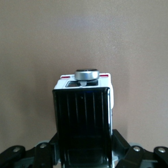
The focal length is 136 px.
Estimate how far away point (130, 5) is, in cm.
14.9
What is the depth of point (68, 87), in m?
0.107
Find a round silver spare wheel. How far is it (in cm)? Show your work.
Pixel: (86, 74)
Endpoints: (74, 75), (99, 74)
Apparent span = √((99 - 74)² + (75 - 74)²) = 25 px
Actual span ≈ 2.1 cm
Depth = focal length × actual span / apparent span = 136 × 2.1 / 25 = 11.4 cm
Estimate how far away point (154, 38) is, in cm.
15.8
